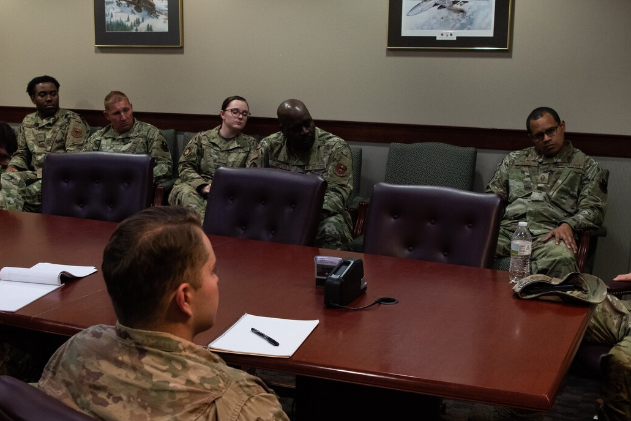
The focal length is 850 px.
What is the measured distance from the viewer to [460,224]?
3181 millimetres

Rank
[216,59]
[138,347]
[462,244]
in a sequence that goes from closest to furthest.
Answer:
[138,347] < [462,244] < [216,59]

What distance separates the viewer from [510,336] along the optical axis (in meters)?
2.18

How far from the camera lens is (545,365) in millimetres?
1971

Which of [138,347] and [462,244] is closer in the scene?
[138,347]

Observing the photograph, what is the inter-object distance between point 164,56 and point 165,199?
1227 millimetres

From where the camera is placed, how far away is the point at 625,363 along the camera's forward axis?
2735 mm

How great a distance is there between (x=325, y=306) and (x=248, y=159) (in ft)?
9.19

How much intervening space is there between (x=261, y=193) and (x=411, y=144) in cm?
194

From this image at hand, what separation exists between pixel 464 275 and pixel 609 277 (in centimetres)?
245

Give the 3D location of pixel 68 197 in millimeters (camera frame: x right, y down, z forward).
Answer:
(-1149, -59, 3969)

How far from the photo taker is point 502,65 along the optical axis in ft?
16.6

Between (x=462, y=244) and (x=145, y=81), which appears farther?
(x=145, y=81)

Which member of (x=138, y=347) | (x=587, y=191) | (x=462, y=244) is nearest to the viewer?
(x=138, y=347)

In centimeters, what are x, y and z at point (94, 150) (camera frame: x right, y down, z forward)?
(-146, -40, 567)

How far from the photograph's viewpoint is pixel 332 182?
4.68 meters

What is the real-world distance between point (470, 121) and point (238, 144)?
1419 millimetres

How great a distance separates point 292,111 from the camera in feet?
15.2

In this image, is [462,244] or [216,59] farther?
[216,59]

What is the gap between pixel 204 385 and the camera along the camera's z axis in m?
1.39

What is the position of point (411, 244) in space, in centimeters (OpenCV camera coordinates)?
(37, 13, 326)

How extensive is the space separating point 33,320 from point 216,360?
40.4 inches

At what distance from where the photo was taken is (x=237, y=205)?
3.60 m
